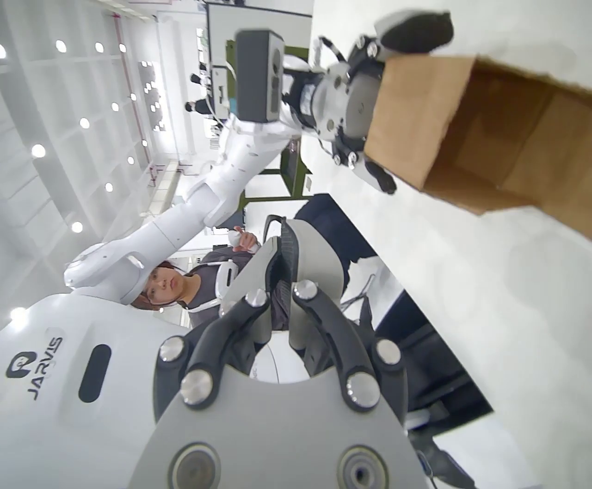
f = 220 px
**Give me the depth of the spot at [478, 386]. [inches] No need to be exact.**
8in.

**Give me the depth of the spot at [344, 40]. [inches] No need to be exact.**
14in.

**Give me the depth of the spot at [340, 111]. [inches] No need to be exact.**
8in.

